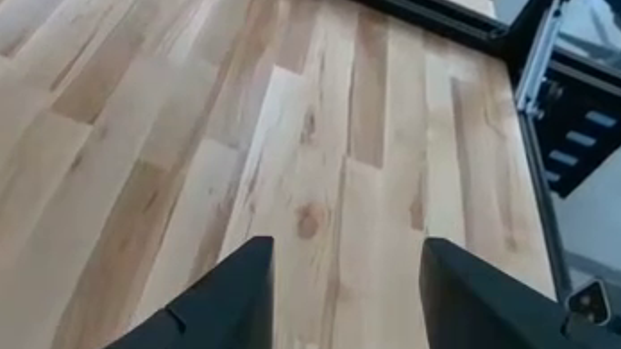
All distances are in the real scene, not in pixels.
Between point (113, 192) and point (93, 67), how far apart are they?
146 millimetres

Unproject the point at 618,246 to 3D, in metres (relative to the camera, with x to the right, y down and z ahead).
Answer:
(1.161, 0.270, 2.192)

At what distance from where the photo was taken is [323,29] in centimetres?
71.2

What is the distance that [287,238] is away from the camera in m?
0.48

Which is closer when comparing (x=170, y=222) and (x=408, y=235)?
(x=170, y=222)

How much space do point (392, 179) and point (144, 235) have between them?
0.25 metres

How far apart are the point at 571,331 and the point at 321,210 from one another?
1.457ft

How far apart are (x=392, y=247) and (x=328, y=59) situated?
258 millimetres

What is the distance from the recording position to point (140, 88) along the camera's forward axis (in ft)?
1.75

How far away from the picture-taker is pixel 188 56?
0.59 meters

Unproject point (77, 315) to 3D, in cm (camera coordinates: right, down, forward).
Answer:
(-15.1, 9.2, 37.6)

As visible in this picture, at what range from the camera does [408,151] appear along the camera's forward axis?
61.6 centimetres

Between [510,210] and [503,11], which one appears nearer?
[510,210]

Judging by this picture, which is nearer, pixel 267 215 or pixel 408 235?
pixel 267 215

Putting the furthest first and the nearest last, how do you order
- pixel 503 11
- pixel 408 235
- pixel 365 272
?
pixel 503 11 → pixel 408 235 → pixel 365 272

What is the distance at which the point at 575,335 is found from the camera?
0.07 metres

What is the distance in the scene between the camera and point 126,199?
0.45m

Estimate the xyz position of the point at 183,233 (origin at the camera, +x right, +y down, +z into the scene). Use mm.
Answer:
(-98, 45, 447)

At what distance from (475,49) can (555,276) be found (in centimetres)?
37.6

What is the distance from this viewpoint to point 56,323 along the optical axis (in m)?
0.37

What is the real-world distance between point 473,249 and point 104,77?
0.38 meters

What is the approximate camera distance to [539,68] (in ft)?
2.48

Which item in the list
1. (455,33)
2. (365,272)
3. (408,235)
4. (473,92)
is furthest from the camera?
(455,33)
